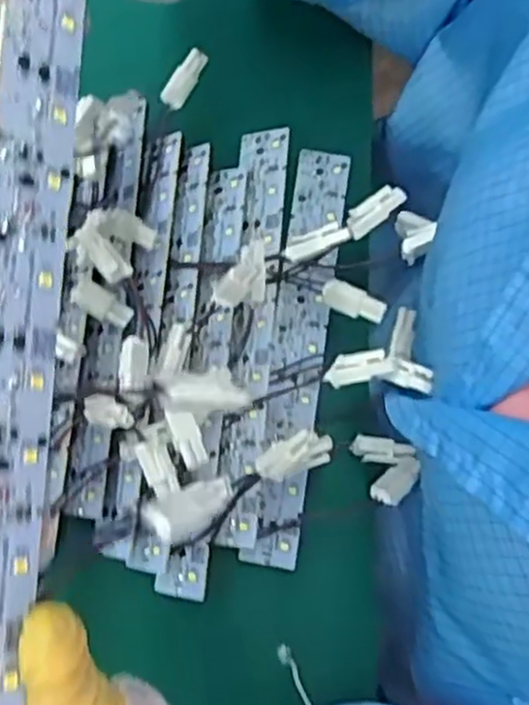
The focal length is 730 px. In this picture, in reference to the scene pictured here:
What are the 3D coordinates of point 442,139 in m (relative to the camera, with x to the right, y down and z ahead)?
(0.082, -0.104, 0.373)

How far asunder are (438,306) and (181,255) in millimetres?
123

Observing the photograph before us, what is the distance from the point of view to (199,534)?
314mm

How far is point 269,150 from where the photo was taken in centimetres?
35.3

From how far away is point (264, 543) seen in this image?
323 mm

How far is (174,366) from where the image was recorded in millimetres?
308

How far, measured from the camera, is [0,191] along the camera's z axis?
0.154 meters

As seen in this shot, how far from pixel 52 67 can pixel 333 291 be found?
0.581 feet

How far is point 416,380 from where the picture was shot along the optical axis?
29.7 cm

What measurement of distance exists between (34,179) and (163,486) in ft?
0.500

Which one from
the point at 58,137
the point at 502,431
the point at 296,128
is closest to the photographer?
the point at 58,137

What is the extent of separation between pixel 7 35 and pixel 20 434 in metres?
0.091

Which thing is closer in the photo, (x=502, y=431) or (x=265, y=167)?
(x=502, y=431)

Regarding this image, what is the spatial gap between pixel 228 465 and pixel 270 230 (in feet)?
0.358

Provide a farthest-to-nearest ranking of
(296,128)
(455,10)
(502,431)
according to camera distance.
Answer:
(296,128) > (455,10) > (502,431)

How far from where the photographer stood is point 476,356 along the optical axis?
24.6 centimetres

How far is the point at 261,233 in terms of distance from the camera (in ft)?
1.134

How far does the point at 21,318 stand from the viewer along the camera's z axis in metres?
0.158

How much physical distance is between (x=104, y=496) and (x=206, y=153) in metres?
0.163

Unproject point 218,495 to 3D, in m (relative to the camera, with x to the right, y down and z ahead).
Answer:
(-0.019, 0.054, 0.280)

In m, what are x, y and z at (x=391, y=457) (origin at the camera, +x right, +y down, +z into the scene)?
(0.053, 0.046, 0.339)

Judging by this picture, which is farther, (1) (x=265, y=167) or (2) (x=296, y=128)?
(2) (x=296, y=128)

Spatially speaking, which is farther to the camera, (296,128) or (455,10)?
(296,128)
